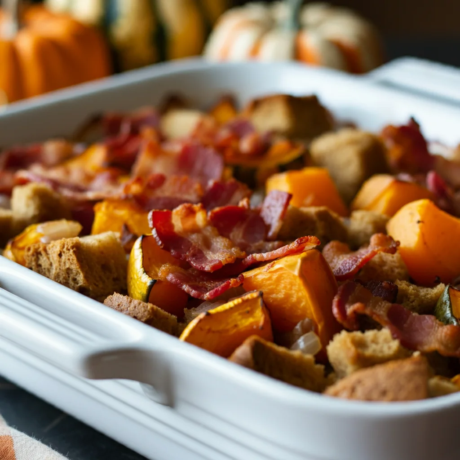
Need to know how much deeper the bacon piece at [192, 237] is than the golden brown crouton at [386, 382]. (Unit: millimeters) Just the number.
83

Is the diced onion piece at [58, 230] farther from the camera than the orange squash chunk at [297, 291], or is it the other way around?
diced onion piece

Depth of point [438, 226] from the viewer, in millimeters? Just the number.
396

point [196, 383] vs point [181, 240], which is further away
point [181, 240]

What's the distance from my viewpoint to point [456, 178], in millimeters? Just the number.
485

